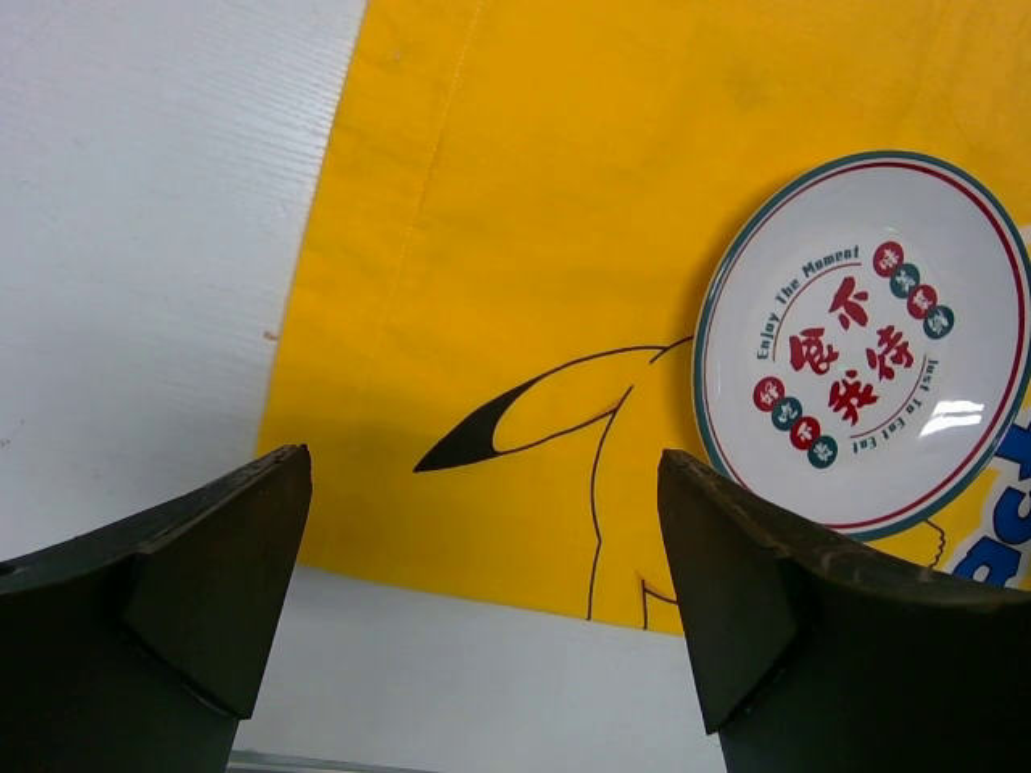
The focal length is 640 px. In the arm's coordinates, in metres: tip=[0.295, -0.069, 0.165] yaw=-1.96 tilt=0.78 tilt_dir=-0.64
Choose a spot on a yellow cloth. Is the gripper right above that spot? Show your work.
Yellow cloth: at (545, 169)
Going straight down, the gripper lands at: (417, 385)
Error right in the picture ≈ 0.058 m
Error up in the picture ≈ 0.098 m
Picture right, in the arm's axes = (cos(yaw), sin(yaw)) = (cos(-1.96), sin(-1.96)) = (-0.379, -0.925)
Picture up, in the arm's axes = (-sin(yaw), cos(yaw)) = (0.925, -0.379)
Move = error right × picture right + error up × picture up = 0.058 × (-0.379, -0.925) + 0.098 × (0.925, -0.379) = (0.069, -0.091) m
Target = tip + move = (0.295, -0.069) + (0.069, -0.091) = (0.364, -0.160) m
Length of the move = √(0.069² + (-0.091)²) = 0.114 m
Lined up (within 0.02 m)? 0.114 ≥ 0.02, so no
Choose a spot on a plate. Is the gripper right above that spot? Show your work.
Plate: at (861, 342)
Going straight down, the gripper lands at: (417, 385)
Error right in the picture ≈ 0.233 m
Error up in the picture ≈ 0.019 m
Picture right, in the arm's axes = (cos(yaw), sin(yaw)) = (cos(-1.96), sin(-1.96)) = (-0.379, -0.925)
Picture up, in the arm's axes = (-sin(yaw), cos(yaw)) = (0.925, -0.379)
Move = error right × picture right + error up × picture up = 0.233 × (-0.379, -0.925) + 0.019 × (0.925, -0.379) = (-0.071, -0.223) m
Target = tip + move = (0.295, -0.069) + (-0.071, -0.223) = (0.224, -0.292) m
Length of the move = √((-0.071)² + (-0.223)²) = 0.234 m
Lined up (within 0.02 m)? 0.234 ≥ 0.02, so no
